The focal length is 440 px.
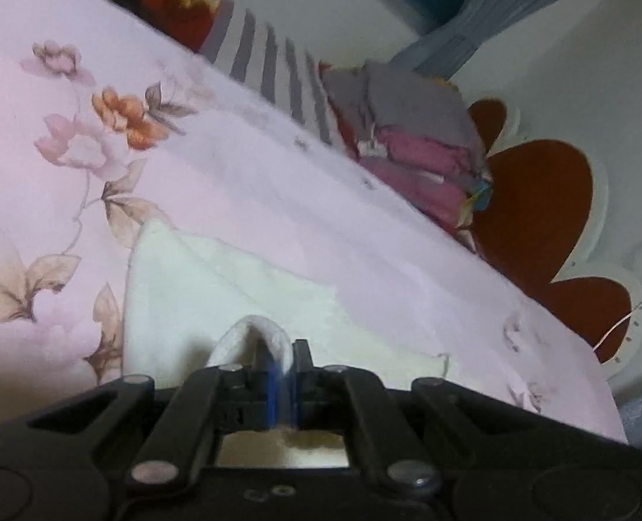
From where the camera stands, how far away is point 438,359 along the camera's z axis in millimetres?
389

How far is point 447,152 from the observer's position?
1452 mm

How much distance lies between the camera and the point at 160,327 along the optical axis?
0.202 metres

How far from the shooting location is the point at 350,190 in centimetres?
45.4

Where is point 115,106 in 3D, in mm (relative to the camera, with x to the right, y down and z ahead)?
(-137, -103, 255)

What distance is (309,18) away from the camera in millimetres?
1656

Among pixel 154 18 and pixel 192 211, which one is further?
pixel 154 18

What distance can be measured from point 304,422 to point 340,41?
193.1cm

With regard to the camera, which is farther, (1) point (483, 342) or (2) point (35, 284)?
(1) point (483, 342)

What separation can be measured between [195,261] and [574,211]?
150.1 centimetres

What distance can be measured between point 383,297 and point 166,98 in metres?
0.247

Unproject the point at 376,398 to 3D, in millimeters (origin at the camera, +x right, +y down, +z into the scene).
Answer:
(13, 31, 94)

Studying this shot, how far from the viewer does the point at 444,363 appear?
1.289 ft

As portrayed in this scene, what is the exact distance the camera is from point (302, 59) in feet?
5.321

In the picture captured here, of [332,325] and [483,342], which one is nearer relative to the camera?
[332,325]

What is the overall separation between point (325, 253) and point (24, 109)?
0.804 feet

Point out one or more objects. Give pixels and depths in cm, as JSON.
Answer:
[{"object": "cloth", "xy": [202, 293], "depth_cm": 23.3}, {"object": "striped cushion", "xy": [272, 66], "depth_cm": 135.3}, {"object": "red flower-shaped headboard", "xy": [537, 206], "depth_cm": 149.7}]

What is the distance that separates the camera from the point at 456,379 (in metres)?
0.394
